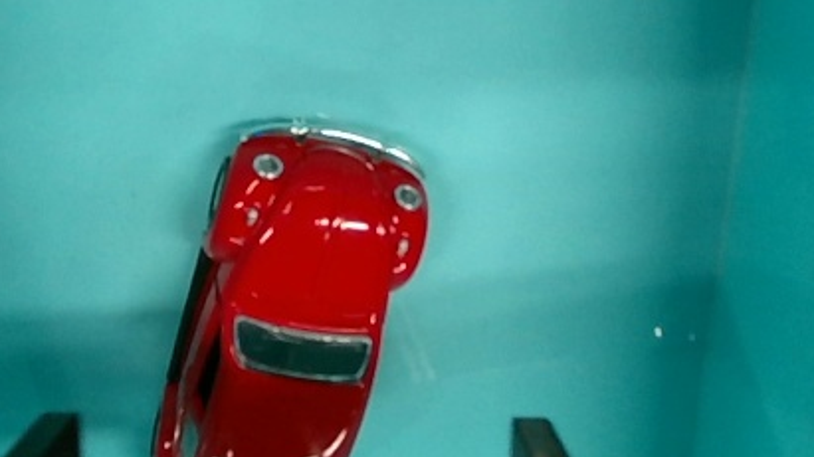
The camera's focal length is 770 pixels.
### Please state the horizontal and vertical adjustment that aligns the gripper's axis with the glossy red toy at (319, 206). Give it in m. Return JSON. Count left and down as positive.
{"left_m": -0.004, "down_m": -0.050}

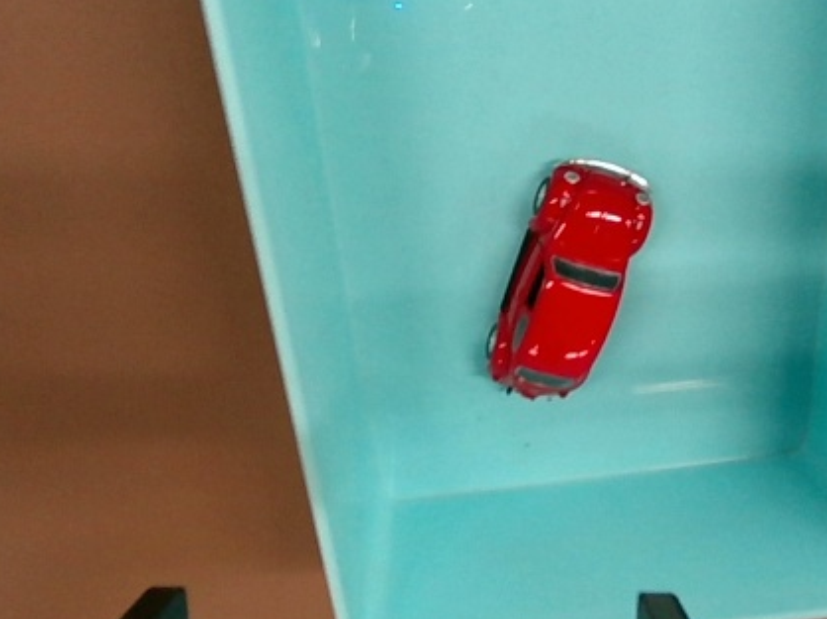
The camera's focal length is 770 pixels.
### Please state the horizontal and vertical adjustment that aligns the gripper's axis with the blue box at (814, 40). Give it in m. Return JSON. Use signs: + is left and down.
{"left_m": -0.153, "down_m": -0.160}

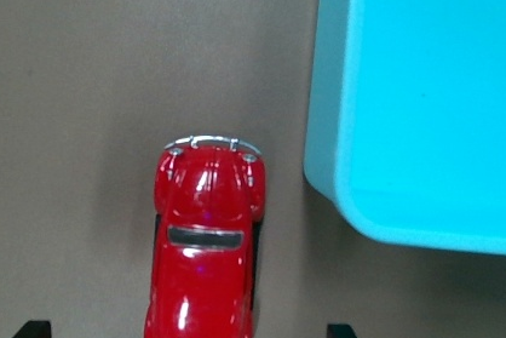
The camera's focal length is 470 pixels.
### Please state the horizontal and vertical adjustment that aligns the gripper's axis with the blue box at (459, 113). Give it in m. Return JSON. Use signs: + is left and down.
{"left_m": -0.120, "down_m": -0.077}

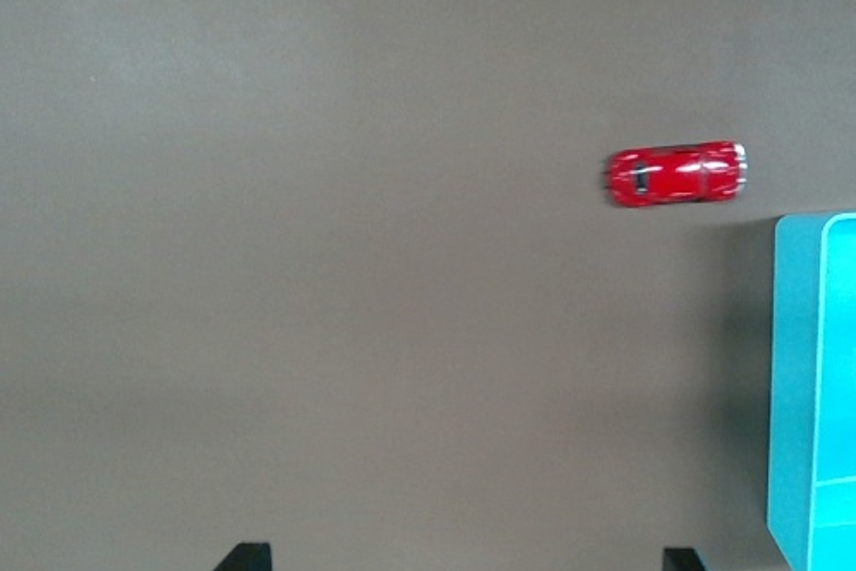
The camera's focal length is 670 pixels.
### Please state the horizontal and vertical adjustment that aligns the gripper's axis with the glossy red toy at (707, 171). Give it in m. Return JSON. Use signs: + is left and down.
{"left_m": -0.167, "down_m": -0.135}

